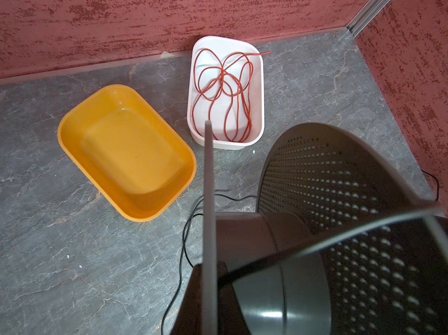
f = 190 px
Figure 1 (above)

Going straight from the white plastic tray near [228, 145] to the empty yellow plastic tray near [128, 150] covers 0.213 m.
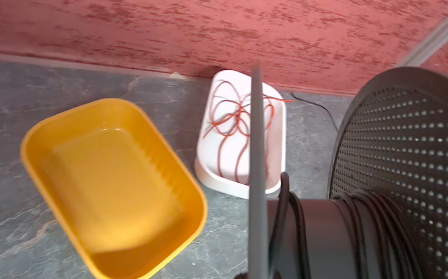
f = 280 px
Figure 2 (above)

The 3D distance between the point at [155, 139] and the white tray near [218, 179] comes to 0.117 m.
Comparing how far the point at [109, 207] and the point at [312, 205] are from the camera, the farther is the point at [109, 207].
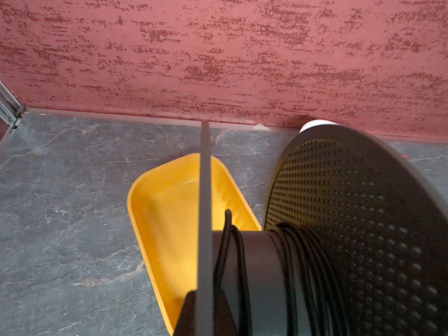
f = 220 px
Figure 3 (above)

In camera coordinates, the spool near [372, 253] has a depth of 0.089 m.
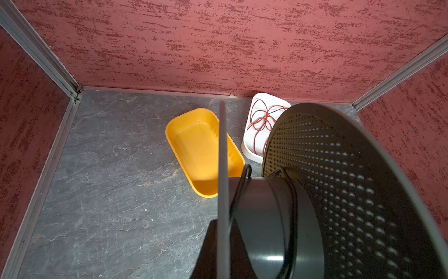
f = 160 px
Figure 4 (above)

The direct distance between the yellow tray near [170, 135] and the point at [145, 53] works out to 0.238 m.
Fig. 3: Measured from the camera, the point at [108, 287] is 0.322 m away.
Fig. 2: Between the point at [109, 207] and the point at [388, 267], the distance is 0.418 m.
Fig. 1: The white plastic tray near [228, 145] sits 0.386 m from the camera.
